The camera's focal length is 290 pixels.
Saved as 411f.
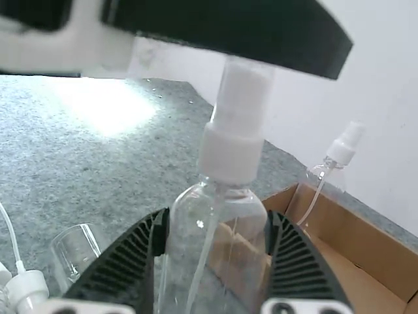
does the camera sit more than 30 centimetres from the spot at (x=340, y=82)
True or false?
True.
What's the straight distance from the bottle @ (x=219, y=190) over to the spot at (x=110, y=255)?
4.5 centimetres.
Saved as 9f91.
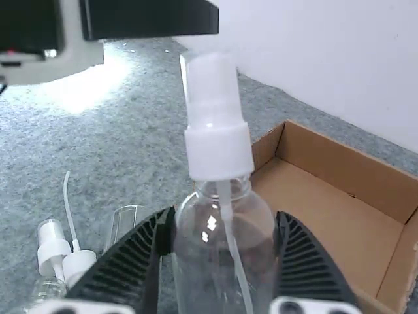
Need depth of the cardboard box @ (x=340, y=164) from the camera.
30.9 centimetres.
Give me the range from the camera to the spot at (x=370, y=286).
23.7 centimetres.
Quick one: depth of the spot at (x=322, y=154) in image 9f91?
31.7 centimetres.
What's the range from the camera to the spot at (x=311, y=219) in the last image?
28.6 centimetres.
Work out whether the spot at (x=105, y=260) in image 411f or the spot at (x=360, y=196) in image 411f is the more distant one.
The spot at (x=360, y=196) in image 411f.
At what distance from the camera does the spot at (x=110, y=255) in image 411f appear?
10.0 centimetres.
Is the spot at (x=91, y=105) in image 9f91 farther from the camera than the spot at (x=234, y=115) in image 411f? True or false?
True.
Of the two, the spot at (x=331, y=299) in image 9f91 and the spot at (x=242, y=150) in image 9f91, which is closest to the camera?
The spot at (x=331, y=299) in image 9f91.
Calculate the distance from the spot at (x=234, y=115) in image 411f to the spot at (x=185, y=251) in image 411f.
6.0 centimetres.
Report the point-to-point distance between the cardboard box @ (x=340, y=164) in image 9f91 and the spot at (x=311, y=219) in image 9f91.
6.9 centimetres.
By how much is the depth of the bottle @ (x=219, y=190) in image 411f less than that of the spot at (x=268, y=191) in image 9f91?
19.5 centimetres.
